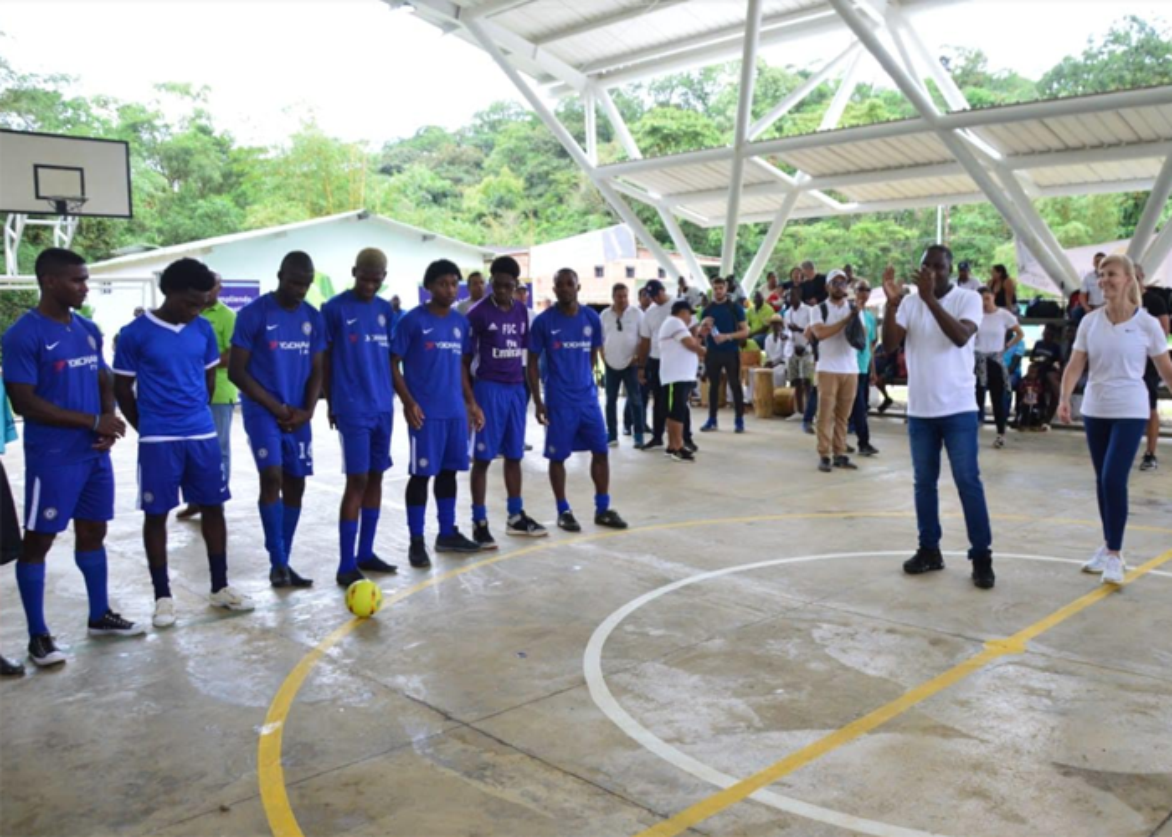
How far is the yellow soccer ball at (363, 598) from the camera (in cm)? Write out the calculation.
Endpoints: (363, 578), (363, 618)
True size ≈ 21.4 cm
Size in pixels = 618 - 578 = 40 px
Focal length ≈ 990 px
Distance = focal length × true size / size in pixels = 990 × 21.4 / 40 = 529.6 cm
